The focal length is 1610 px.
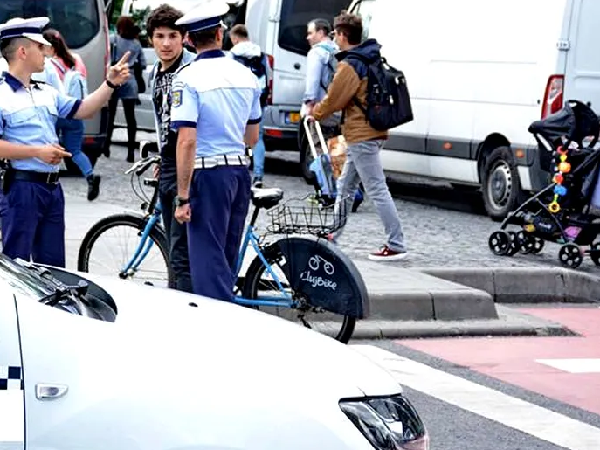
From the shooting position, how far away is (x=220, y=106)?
775 centimetres

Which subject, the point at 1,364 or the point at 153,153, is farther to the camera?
the point at 153,153

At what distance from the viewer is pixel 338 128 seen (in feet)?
51.2

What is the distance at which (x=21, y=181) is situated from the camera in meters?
7.75

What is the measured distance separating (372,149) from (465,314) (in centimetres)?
233

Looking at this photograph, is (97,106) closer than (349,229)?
Yes

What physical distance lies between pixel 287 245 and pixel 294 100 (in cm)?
1005

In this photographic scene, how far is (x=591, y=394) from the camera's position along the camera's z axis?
8241mm

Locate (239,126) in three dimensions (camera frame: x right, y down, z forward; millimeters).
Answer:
(-294, -482, 7861)

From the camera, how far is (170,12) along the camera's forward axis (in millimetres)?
7957

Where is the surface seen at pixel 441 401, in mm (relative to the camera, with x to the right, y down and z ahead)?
(678, 846, 7746)

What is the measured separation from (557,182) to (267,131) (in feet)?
19.9

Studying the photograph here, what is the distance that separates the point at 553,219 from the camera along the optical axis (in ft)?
41.3

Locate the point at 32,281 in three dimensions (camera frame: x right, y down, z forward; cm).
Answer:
(-73, 15, 438)

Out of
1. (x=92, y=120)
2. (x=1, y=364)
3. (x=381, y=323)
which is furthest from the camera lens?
(x=92, y=120)

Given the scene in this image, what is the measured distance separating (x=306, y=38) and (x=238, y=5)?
121cm

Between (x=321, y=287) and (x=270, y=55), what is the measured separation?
10.2 meters

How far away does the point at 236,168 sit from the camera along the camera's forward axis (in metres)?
7.88

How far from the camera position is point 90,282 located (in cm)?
477

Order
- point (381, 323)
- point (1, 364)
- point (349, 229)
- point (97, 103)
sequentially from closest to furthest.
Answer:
point (1, 364) < point (97, 103) < point (381, 323) < point (349, 229)

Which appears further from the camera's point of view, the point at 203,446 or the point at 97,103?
the point at 97,103

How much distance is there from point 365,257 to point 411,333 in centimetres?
250

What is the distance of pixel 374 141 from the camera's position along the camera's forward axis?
12.2 m
